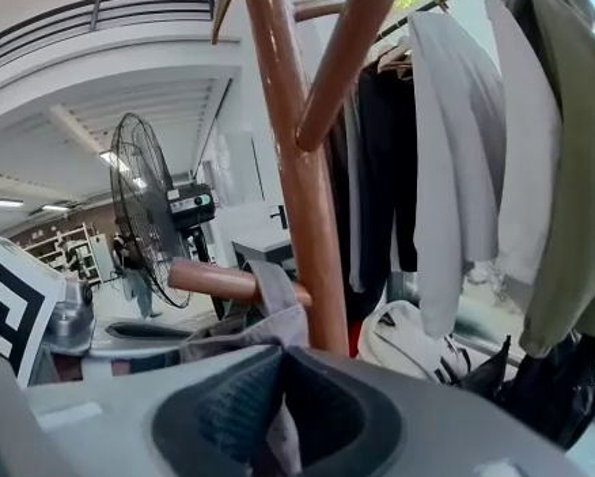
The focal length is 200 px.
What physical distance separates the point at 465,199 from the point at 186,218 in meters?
0.82

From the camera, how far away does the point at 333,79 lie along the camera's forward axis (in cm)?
8.3

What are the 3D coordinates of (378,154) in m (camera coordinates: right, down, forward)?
(0.206, -0.214, 0.485)

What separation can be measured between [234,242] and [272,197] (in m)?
0.51

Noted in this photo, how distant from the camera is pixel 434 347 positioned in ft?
2.08

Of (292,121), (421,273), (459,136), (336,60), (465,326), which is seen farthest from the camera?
(465,326)

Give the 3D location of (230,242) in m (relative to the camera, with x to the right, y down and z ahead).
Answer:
(-0.555, 0.032, 1.631)

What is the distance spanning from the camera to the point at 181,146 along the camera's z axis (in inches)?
124.81

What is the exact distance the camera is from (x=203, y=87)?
75.19 inches

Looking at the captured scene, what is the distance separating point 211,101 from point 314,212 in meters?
2.81

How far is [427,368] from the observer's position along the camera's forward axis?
593 mm

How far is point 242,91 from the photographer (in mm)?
1581

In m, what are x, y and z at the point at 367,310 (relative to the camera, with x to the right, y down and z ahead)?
(0.300, 0.304, 0.821)

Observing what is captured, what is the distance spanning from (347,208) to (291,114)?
540mm

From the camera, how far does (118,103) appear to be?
1.55 meters

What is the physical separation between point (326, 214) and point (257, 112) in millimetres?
1697

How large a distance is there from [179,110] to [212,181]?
56.41 inches

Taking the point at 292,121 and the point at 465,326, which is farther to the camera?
the point at 465,326

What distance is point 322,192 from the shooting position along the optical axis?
13.0 cm

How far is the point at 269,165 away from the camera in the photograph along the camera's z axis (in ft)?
5.12

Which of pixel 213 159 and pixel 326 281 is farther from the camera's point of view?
pixel 213 159

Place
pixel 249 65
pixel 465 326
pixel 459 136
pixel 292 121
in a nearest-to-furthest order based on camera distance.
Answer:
pixel 292 121, pixel 459 136, pixel 465 326, pixel 249 65

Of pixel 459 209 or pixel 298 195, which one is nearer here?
pixel 298 195
